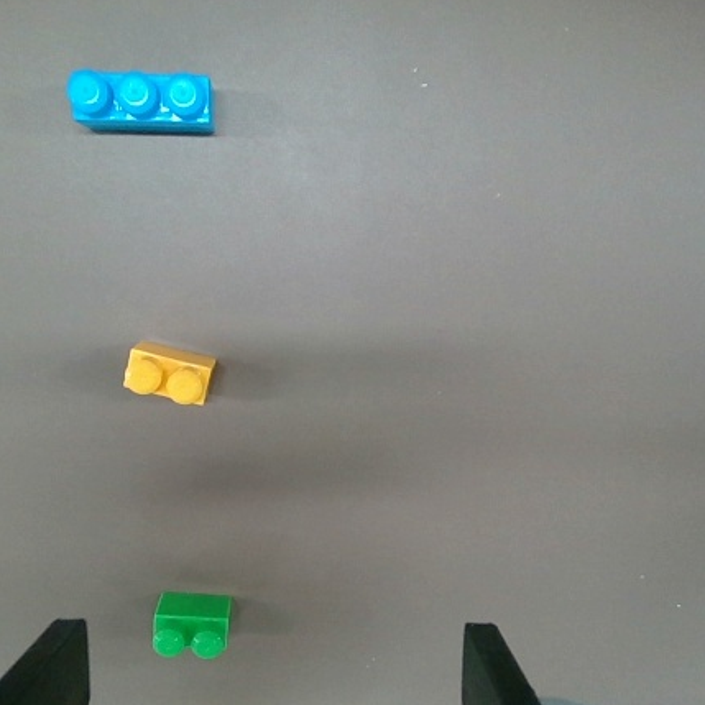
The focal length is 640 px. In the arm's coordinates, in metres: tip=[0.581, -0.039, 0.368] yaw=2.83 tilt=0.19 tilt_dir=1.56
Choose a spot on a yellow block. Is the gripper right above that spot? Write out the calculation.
Yellow block: pixel (176, 373)
Spot straight below the gripper: (279, 350)
Error right in the image ~ -0.077 m
Error up in the image ~ -0.005 m
Image right, in the arm's axes = (cos(yaw), sin(yaw)) = (cos(2.83), sin(2.83)) = (-0.952, 0.307)
Image up, in the arm's axes = (-sin(yaw), cos(yaw)) = (-0.307, -0.952)
Move = error right * image right + error up * image up = -0.077 * (-0.952, 0.307) + (-0.005) * (-0.307, -0.952) = (0.075, -0.019) m
New position = tip + move = (0.581, -0.039) + (0.075, -0.019) = (0.656, -0.058) m
Length of the move = sqrt(0.075**2 + (-0.019)**2) = 0.077 m
Lined up (within 0.02 m)? 0.077 >= 0.02, so no
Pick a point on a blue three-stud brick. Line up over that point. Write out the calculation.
Blue three-stud brick: pixel (110, 101)
Spot straight below the gripper: (279, 350)
Error right in the image ~ -0.109 m
Error up in the image ~ 0.186 m
Image right, in the arm's axes = (cos(yaw), sin(yaw)) = (cos(2.83), sin(2.83)) = (-0.952, 0.307)
Image up, in the arm's axes = (-sin(yaw), cos(yaw)) = (-0.307, -0.952)
Move = error right * image right + error up * image up = -0.109 * (-0.952, 0.307) + 0.186 * (-0.307, -0.952) = (0.047, -0.211) m
New position = tip + move = (0.581, -0.039) + (0.047, -0.211) = (0.628, -0.250) m
Length of the move = sqrt(0.047**2 + (-0.211)**2) = 0.216 m
Lined up before the move (within 0.02 m)? 0.216 >= 0.02, so no
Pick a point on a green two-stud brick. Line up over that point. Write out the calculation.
Green two-stud brick: pixel (191, 620)
Spot straight below the gripper: (279, 350)
Error right in the image ~ -0.083 m
Error up in the image ~ -0.221 m
Image right, in the arm's axes = (cos(yaw), sin(yaw)) = (cos(2.83), sin(2.83)) = (-0.952, 0.307)
Image up, in the arm's axes = (-sin(yaw), cos(yaw)) = (-0.307, -0.952)
Move = error right * image right + error up * image up = -0.083 * (-0.952, 0.307) + (-0.221) * (-0.307, -0.952) = (0.147, 0.185) m
New position = tip + move = (0.581, -0.039) + (0.147, 0.185) = (0.728, 0.146) m
Length of the move = sqrt(0.147**2 + 0.185**2) = 0.236 m
Lined up before the move (within 0.02 m)? 0.236 >= 0.02, so no
